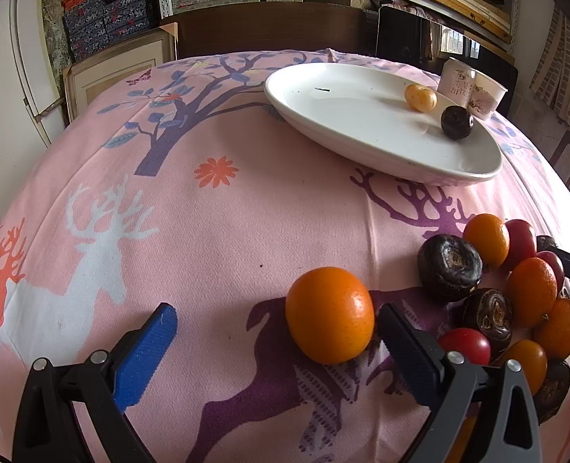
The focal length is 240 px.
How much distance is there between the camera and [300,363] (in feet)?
0.32

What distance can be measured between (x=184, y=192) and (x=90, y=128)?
9.18 inches

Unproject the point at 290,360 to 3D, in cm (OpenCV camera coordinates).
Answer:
(0.3, 5.7, 9.8)

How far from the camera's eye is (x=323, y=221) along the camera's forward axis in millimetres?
145

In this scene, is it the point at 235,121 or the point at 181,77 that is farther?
the point at 181,77

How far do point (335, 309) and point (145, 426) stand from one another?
0.338 feet

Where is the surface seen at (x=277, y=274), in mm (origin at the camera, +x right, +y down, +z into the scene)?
(-4, 22, 123)

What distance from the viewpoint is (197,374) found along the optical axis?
0.09m

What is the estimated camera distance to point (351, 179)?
6.63 inches

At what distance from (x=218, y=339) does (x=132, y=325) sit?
47mm

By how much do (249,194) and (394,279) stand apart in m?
0.10

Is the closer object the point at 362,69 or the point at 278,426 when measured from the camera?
the point at 278,426

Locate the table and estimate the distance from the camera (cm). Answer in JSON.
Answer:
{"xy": [209, 232], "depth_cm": 13.7}

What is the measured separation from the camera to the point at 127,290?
0.367 ft

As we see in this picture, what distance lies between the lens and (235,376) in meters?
0.09

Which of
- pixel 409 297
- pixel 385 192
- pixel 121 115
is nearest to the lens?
pixel 409 297

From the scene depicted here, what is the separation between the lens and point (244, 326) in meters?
0.11

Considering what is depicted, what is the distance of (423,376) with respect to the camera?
0.06 metres
